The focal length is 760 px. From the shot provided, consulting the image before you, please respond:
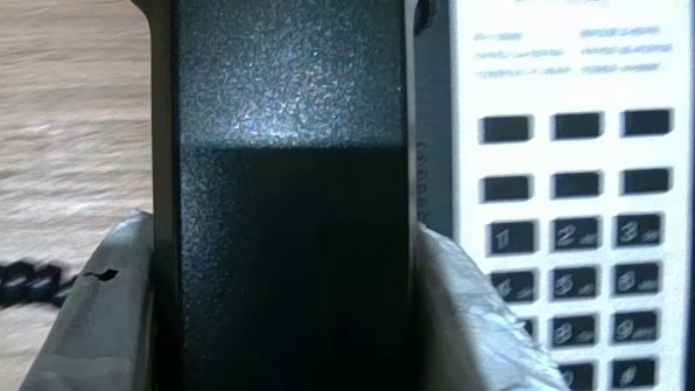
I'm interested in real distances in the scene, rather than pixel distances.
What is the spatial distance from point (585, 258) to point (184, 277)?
0.548 feet

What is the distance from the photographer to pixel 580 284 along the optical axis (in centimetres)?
24.6

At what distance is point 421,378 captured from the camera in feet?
0.380

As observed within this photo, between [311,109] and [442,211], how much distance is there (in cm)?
12.6

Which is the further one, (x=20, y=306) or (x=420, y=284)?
(x=20, y=306)

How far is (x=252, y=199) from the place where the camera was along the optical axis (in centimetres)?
11.2

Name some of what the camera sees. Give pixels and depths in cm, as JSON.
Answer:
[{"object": "black phone handset", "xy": [287, 85], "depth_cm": 11.4}]

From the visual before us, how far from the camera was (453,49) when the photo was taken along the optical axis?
0.794 ft

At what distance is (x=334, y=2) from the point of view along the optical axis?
117mm

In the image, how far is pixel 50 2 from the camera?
25.9cm

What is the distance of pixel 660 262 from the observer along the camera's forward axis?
0.251 meters

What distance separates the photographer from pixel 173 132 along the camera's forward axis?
0.365ft

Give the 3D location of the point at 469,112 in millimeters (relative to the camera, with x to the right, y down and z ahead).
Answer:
(35, -24, 241)

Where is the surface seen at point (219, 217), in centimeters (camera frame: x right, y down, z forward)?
(-1.9, 0.3, 11.1)

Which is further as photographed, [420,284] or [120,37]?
[120,37]

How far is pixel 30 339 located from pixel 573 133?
0.618 feet

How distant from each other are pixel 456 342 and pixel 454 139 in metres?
0.136
